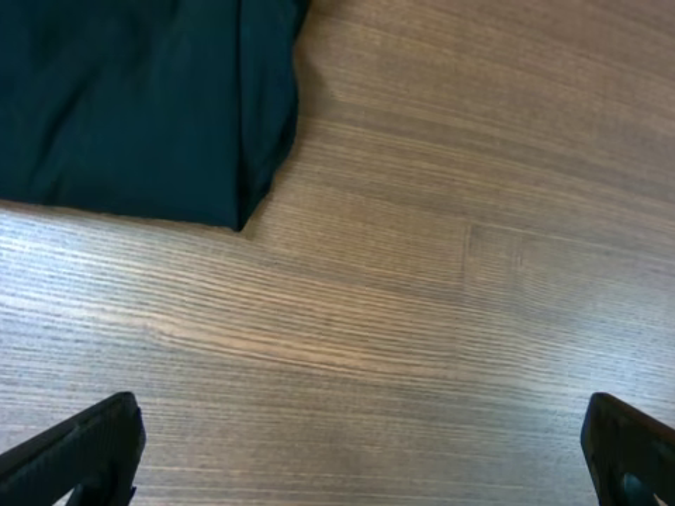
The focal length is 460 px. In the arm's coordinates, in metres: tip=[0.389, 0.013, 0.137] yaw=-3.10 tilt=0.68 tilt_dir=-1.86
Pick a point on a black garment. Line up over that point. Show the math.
Black garment: pixel (107, 106)
Going straight down, the gripper lands at: (291, 367)
Offset right in the image: about -0.088 m
Offset up in the image: about 0.113 m
Image right, in the arm's axes = (cos(yaw), sin(yaw)) = (cos(-3.10), sin(-3.10)) = (-0.999, -0.042)
Image up, in the arm's axes = (-sin(yaw), cos(yaw)) = (0.042, -0.999)
Move = offset right * image right + offset up * image up = -0.088 * (-0.999, -0.042) + 0.113 * (0.042, -0.999) = (0.093, -0.109) m
New position = tip + move = (0.389, 0.013) + (0.093, -0.109) = (0.482, -0.096) m
Length of the move = sqrt(0.093^2 + (-0.109)^2) = 0.143 m
Already lined up (within 0.02 m)? 0.143 >= 0.02, so no
